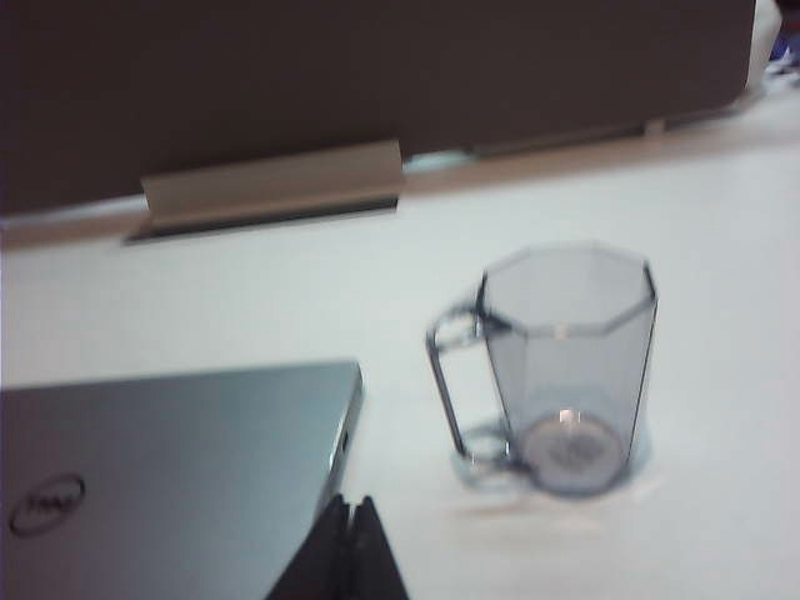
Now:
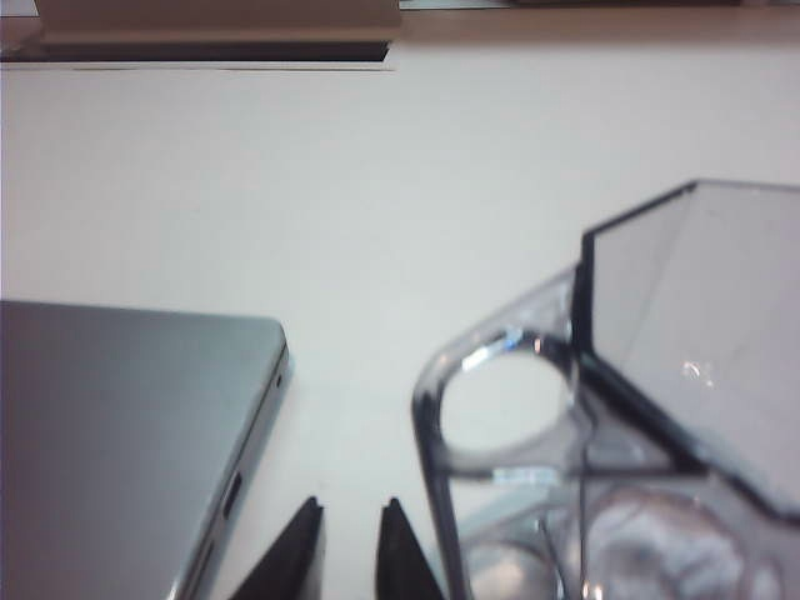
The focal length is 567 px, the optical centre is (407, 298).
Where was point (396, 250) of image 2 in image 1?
[418, 320]
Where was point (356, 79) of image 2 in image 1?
[379, 222]
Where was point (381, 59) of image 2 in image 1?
[394, 206]
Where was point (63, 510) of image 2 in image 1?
[262, 451]
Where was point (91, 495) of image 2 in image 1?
[275, 444]
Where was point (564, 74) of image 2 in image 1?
[519, 201]
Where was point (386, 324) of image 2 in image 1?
[416, 358]
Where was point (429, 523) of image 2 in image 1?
[449, 443]
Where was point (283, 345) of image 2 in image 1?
[359, 371]
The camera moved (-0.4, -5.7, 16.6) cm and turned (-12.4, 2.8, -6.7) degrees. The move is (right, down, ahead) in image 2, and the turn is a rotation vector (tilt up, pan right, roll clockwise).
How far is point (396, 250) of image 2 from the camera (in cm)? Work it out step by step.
In image 1: (418, 320)
Lens distortion: small
With the camera's turn undone = (418, 320) rotated by (12.4, -2.8, 6.7) degrees = (395, 196)
Parallax in y = 196 - 250 = -54 px
Pixels from centre = 196 - 298 = -102 px
Depth = (focal length * move down - pixels from centre * move ahead) / parallax = (567 * (-5.7) - (-102) * 16.6) / (-54) = (-3231.9 - (-1693.2)) / (-54) = -1538.7 / (-54) = 28.5 cm
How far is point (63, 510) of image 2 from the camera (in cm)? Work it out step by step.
In image 1: (262, 451)
Lens distortion: small
With the camera's turn undone = (262, 451) rotated by (12.4, -2.8, 6.7) degrees = (227, 307)
Parallax in y = 307 - 510 = -203 px
Pixels from centre = 307 - 298 = 9 px
Depth = (focal length * move down - pixels from centre * move ahead) / parallax = (567 * (-5.7) - 9 * 16.6) / (-203) = (-3231.9 - 149.4) / (-203) = -3381.3 / (-203) = 16.7 cm
